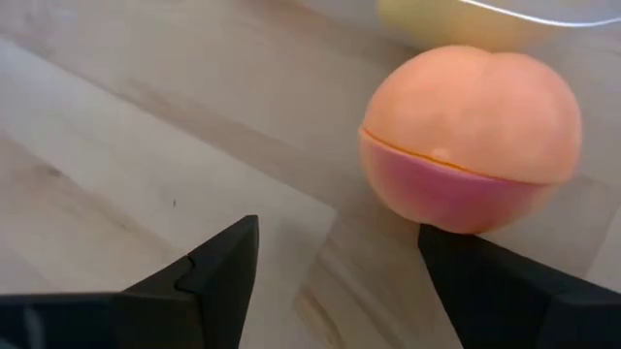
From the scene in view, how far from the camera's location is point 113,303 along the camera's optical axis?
35 millimetres

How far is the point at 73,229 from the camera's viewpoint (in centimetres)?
14.2

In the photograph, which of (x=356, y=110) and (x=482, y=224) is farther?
(x=356, y=110)

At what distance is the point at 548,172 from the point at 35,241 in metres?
0.199

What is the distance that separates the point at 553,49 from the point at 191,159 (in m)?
0.140

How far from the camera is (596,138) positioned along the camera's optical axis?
10.0cm

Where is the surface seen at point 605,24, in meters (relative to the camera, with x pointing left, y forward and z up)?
(-0.097, 0.103, 0.050)

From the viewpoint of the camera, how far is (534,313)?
0.062 metres

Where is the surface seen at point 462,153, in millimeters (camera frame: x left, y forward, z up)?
(-34, 70, 5)

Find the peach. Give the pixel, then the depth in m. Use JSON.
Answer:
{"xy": [471, 138], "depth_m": 0.070}

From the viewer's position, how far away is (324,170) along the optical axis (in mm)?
119

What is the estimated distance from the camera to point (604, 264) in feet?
0.310

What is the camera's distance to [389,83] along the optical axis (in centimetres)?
8.3

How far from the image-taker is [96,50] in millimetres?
154

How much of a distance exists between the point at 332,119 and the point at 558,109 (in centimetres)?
7.0

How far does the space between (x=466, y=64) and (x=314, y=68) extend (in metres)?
0.063

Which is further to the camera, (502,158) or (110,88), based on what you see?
(110,88)
